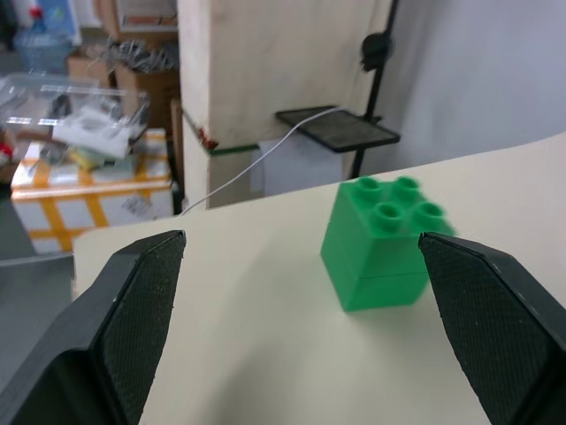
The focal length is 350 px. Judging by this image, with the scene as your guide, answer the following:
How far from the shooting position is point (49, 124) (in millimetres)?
927

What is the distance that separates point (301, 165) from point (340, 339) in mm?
775

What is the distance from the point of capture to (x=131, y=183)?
0.976 metres

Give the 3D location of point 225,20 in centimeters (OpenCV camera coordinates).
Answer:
(-10.7, -35.5, 63.6)

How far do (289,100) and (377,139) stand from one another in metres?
0.220

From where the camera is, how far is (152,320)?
0.076 m

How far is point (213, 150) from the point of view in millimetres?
783

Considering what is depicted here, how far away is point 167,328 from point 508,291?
7.8 centimetres

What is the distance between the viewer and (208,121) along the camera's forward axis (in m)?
0.747

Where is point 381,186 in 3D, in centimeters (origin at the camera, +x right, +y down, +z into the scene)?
(4.0, -1.1, 14.1)

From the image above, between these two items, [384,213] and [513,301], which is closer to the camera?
[513,301]

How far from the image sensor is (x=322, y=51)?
79.2 centimetres

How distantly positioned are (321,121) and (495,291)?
2.533ft

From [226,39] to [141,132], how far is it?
47.4 centimetres

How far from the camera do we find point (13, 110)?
0.965 metres

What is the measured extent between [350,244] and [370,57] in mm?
751

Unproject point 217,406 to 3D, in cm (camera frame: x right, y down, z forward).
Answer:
(-2.0, 5.8, 10.4)

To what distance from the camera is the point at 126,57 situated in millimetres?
1272

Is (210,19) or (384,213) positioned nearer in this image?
(384,213)

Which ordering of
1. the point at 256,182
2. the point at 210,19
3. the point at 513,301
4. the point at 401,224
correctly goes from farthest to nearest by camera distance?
the point at 256,182, the point at 210,19, the point at 401,224, the point at 513,301

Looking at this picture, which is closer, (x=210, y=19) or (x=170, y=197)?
(x=210, y=19)

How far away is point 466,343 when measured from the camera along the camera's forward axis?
0.262 ft

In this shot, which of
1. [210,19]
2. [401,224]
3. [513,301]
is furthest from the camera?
[210,19]
